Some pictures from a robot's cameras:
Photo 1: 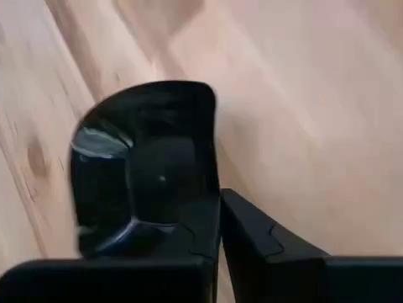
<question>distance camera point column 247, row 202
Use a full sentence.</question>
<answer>Seen from the camera, point column 247, row 202 lies at a depth of 0.091m.</answer>
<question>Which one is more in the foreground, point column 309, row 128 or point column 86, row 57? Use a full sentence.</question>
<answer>Checking point column 309, row 128 against point column 86, row 57, the one with less depth is point column 309, row 128.</answer>
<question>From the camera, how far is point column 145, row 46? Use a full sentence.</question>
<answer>The z-distance from the camera to point column 145, row 46 is 0.159m.</answer>
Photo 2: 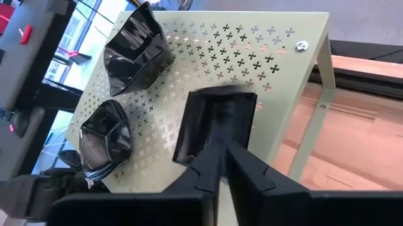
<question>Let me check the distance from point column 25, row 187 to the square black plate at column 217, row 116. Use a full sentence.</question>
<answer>In the real scene, point column 25, row 187 and the square black plate at column 217, row 116 are separated by 0.384m, point to point.</answer>
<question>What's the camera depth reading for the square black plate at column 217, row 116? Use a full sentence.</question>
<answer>As far as I can tell, the square black plate at column 217, row 116 is 0.152m from the camera.</answer>
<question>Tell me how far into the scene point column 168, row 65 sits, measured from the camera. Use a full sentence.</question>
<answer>Point column 168, row 65 has a depth from the camera of 0.226m.</answer>
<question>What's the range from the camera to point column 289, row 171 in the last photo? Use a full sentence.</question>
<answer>Relative to the camera, point column 289, row 171 in the last photo sits at a depth of 0.271m.</answer>
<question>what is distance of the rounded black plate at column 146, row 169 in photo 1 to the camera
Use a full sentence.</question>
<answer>Relative to the camera, the rounded black plate at column 146, row 169 in photo 1 sits at a depth of 0.123m.</answer>
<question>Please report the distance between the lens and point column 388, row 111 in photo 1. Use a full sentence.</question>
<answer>Along the camera's viewing axis, point column 388, row 111 in photo 1 is 0.106m out.</answer>
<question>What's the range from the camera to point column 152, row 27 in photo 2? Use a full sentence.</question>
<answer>The z-distance from the camera to point column 152, row 27 in photo 2 is 0.223m.</answer>
